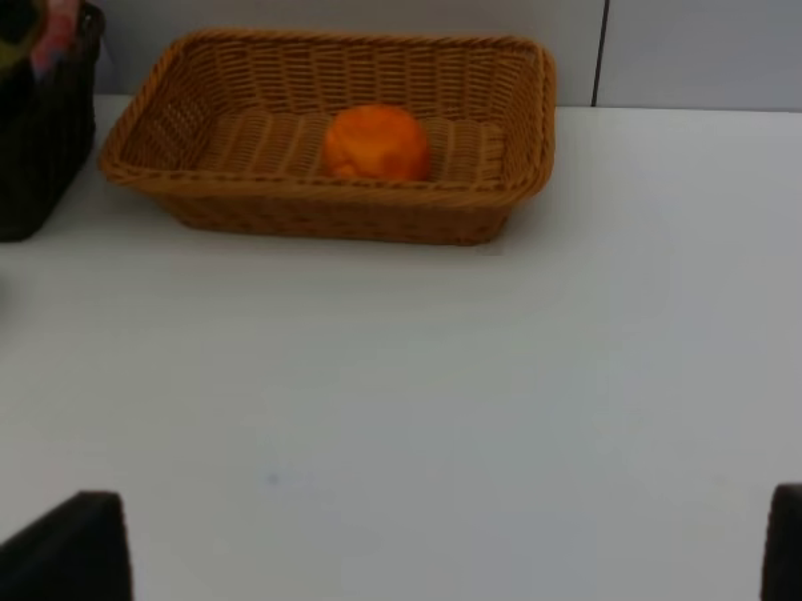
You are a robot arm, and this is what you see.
Q1. Which direction and how far sideways to align the fingertips with the orange at (375, 140) in m? Round it. Return JSON. Use signs: + is left.
A1. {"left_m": 0.03}

Q2. gripper pushed 0.3 metres where it points... still short of the orange at (375, 140)? Return JSON.
A2. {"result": true}

